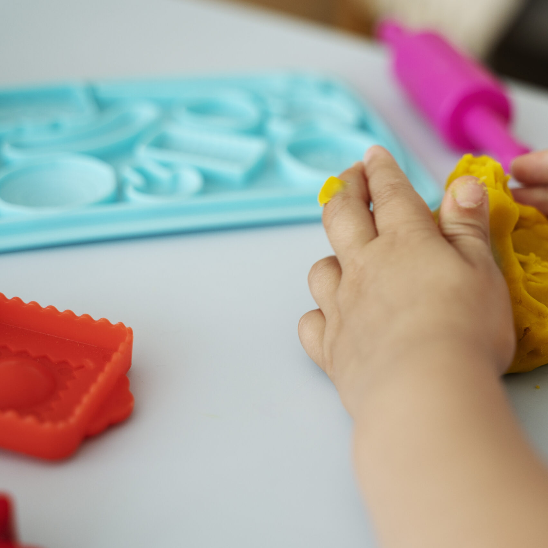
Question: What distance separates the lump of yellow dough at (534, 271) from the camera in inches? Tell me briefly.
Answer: Approximately 12.7 inches.

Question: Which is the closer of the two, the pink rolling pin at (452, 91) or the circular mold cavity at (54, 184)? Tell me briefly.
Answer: The circular mold cavity is the nearer one.

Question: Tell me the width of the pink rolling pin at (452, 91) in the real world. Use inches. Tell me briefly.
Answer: 1.6 inches, roughly.

